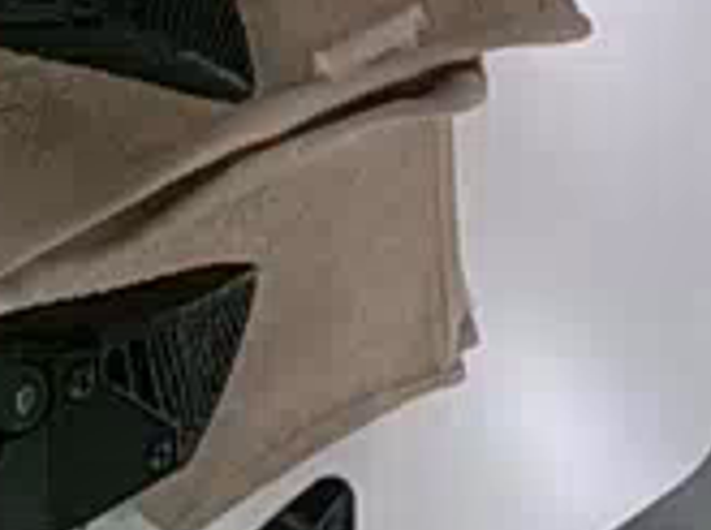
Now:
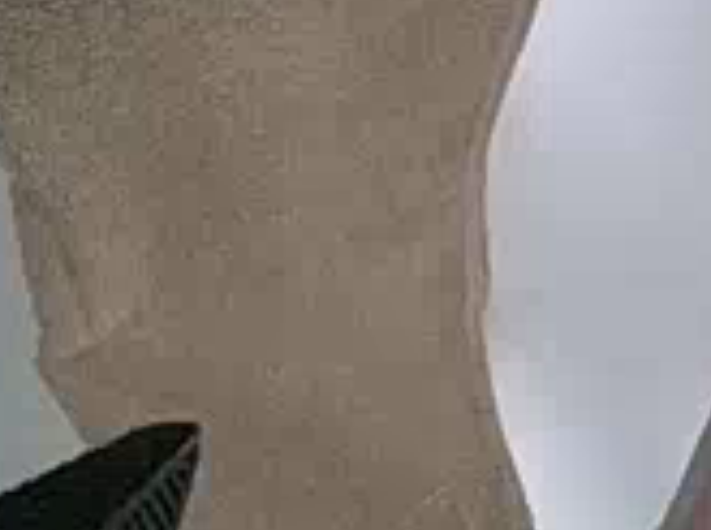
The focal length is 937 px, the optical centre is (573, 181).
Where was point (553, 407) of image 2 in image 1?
[568, 300]
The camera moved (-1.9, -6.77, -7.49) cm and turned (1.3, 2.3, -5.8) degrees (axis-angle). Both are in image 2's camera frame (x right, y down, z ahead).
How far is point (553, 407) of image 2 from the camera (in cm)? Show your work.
In image 1: (568, 300)
Lens distortion: small
Without the rotation = (568, 300) rotated by (-1.3, -2.3, 5.8) degrees = (517, 319)
Disparity in y = 319 - 407 = -88 px
Pixels from centre = 319 - 181 = 138 px
Depth = (focal length * move down - pixels from centre * move ahead) / disparity = (937 * (-6.77) - 138 * (-7.49)) / (-88) = (-6343.49 - (-1033.62)) / (-88) = -5309.87 / (-88) = 60.3 cm
